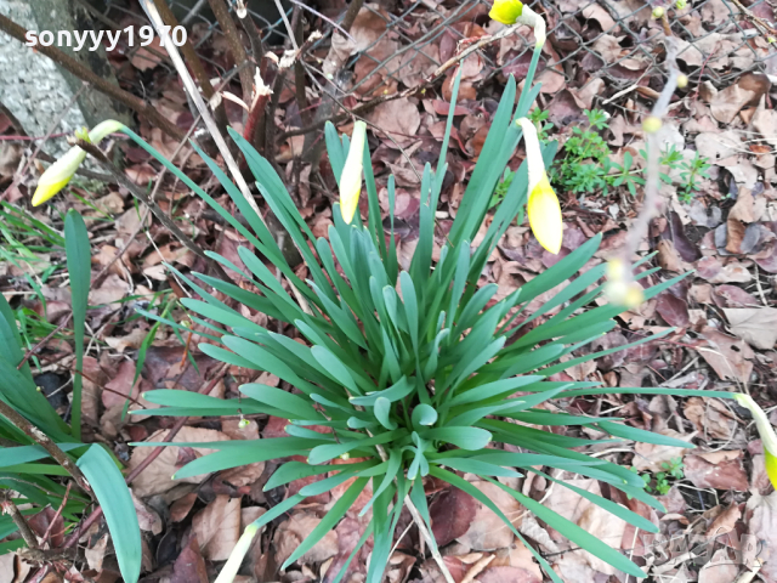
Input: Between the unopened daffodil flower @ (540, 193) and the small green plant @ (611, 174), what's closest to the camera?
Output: the unopened daffodil flower
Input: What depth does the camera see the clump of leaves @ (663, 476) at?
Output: 56.8 centimeters
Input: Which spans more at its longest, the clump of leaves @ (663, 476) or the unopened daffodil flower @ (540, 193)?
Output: the unopened daffodil flower
